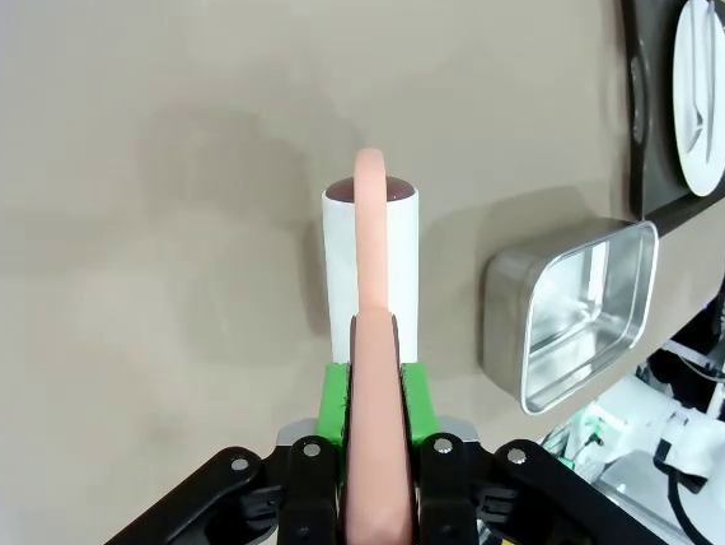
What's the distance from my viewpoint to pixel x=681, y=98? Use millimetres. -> It's roughly 387 millimetres from the lens.
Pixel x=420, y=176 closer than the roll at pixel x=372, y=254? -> no
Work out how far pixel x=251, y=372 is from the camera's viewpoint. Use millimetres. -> Looks like 255 millimetres.
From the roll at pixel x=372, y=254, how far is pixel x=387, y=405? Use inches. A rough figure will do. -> 2 inches or so.
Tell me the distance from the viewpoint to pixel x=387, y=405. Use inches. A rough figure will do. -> I'd say 5 inches.
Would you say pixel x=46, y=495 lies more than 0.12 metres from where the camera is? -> yes
